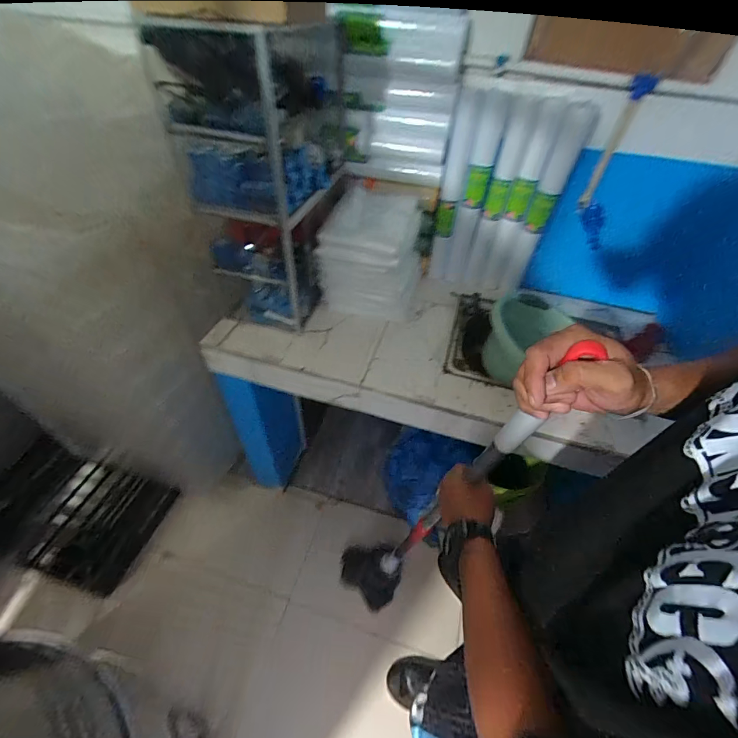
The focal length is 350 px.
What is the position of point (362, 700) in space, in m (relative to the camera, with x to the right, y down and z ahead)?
(-0.019, 1.003, 1.068)

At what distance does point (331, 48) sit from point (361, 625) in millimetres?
1490

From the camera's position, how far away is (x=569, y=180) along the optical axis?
854 millimetres

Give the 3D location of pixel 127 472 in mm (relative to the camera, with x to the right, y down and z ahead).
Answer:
(-897, 384, 1309)

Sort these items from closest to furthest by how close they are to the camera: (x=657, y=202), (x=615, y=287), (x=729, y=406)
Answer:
(x=729, y=406) → (x=657, y=202) → (x=615, y=287)

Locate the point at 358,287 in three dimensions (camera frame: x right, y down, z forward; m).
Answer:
(-0.028, -0.215, 0.924)

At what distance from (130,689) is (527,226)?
5.267 ft

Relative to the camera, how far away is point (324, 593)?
1177mm

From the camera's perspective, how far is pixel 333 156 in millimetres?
844

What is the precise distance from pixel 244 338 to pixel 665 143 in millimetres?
1061

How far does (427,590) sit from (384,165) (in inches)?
51.36

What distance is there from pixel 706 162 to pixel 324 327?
3.123ft

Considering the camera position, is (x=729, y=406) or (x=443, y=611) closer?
(x=729, y=406)

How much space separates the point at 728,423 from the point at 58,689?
105.2 centimetres

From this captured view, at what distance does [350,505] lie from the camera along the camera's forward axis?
1.396 m

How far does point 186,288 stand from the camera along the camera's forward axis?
86.9 cm

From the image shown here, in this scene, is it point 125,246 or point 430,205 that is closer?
point 125,246

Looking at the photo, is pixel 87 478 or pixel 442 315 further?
pixel 87 478

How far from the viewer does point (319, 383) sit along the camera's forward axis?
0.866 metres

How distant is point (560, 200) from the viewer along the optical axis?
2.876 ft

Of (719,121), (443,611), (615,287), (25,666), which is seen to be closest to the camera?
(25,666)

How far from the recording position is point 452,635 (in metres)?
1.130

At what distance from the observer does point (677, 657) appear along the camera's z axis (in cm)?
17.2
